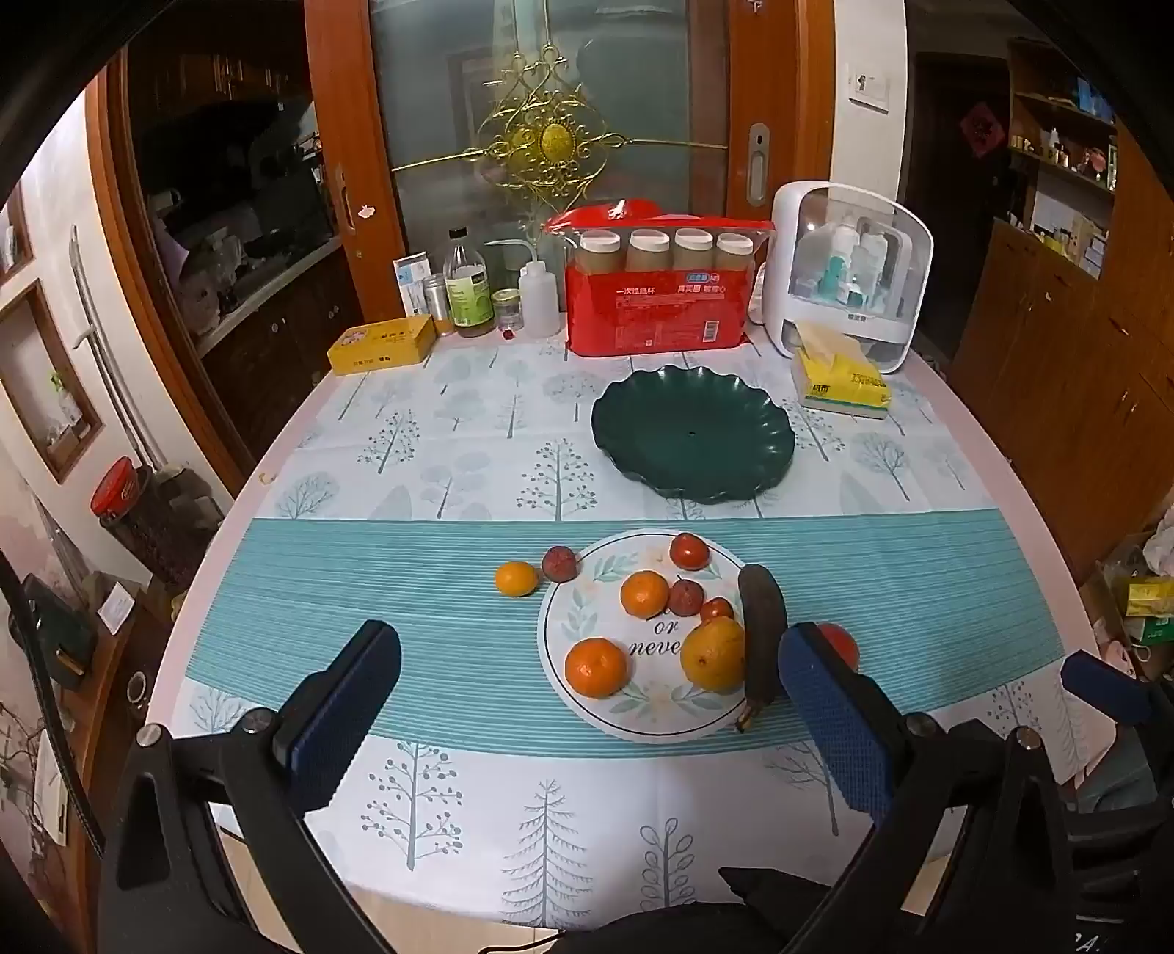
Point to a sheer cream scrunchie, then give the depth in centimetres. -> Sheer cream scrunchie not found
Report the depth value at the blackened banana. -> 29.8 cm
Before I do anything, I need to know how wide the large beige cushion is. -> No large beige cushion in this image
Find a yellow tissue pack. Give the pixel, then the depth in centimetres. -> (841,378), 53.2 cm
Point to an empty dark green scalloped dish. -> (694,434)
